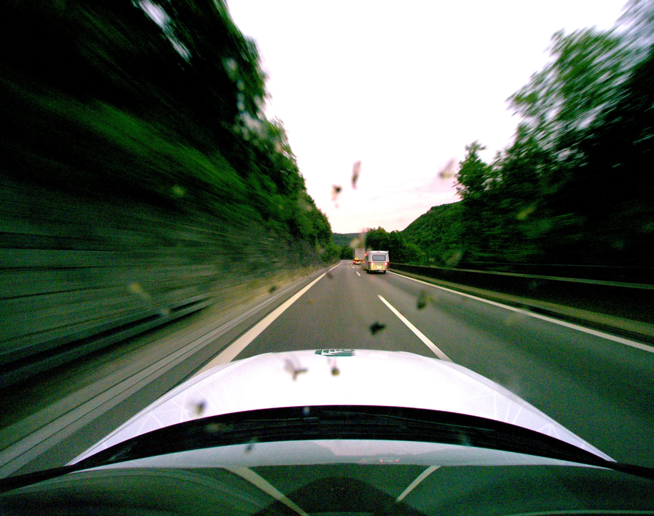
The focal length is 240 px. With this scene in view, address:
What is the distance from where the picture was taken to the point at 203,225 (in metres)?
7.47

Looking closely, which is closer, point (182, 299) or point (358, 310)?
point (182, 299)

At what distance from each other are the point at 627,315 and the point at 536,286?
2.39m

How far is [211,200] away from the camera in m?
8.38

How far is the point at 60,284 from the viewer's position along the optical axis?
3.14 metres

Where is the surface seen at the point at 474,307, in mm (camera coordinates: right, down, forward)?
(4318, 1520, 7385)

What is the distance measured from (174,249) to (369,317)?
495 cm

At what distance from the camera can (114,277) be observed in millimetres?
3887

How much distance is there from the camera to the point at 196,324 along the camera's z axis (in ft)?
17.5

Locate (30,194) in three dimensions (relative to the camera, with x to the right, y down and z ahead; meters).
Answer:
(-3.92, -0.80, 3.19)

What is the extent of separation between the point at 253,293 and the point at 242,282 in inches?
28.8

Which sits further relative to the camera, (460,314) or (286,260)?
(286,260)

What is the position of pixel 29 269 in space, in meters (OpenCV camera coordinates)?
(-3.55, 0.15, 2.88)

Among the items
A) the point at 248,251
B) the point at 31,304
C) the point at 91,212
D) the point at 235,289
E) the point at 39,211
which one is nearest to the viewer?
the point at 31,304

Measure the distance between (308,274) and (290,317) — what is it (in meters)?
15.8

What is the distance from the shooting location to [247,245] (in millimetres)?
10656

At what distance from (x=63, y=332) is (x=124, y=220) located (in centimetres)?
228

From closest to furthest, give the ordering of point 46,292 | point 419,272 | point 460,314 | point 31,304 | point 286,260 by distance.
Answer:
point 31,304 < point 46,292 < point 460,314 < point 286,260 < point 419,272

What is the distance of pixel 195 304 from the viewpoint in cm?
552

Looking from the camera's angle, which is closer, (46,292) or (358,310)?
(46,292)

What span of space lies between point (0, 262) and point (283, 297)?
23.6 ft

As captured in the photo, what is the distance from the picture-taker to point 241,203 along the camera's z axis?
1192cm

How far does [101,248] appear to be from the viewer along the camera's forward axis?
3.87 m
